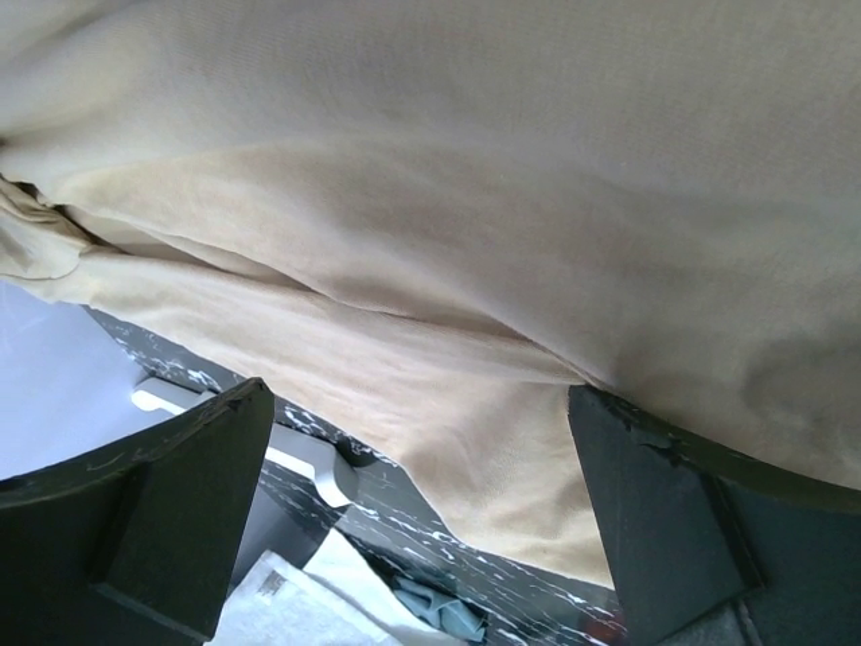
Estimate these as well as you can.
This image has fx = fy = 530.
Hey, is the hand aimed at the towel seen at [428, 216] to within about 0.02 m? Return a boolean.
false
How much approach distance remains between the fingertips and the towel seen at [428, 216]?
The towel seen at [428, 216]: 0.023 m.
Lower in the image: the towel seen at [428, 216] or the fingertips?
In the image, the fingertips appear lower than the towel seen at [428, 216].
